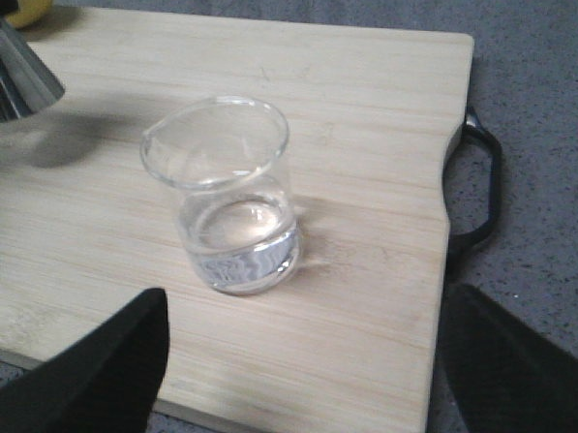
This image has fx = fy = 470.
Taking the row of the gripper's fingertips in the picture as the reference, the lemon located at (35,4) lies above it.
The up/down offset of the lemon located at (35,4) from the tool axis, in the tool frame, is 7.5cm up.
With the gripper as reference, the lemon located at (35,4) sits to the left.
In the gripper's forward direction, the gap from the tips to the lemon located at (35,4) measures 28.3cm.
